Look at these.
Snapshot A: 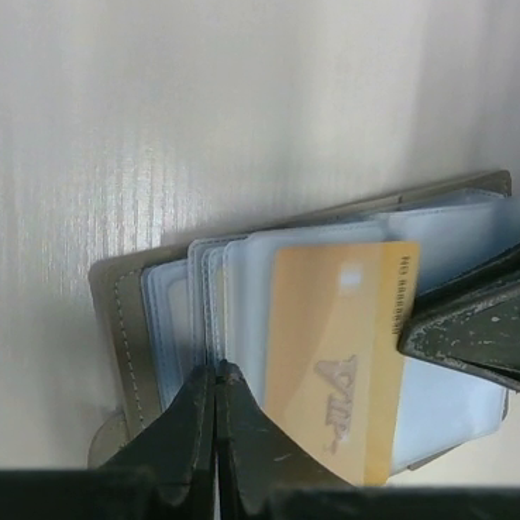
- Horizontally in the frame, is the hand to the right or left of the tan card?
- Left.
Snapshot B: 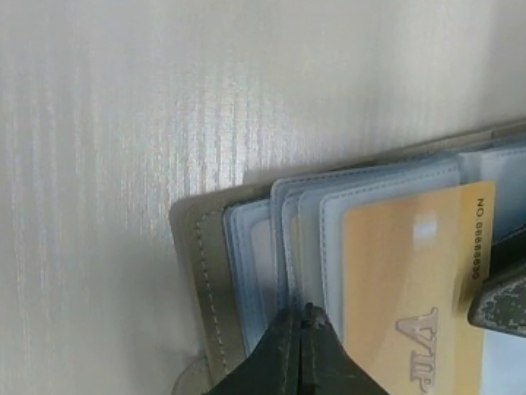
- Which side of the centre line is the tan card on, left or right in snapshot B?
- Right.
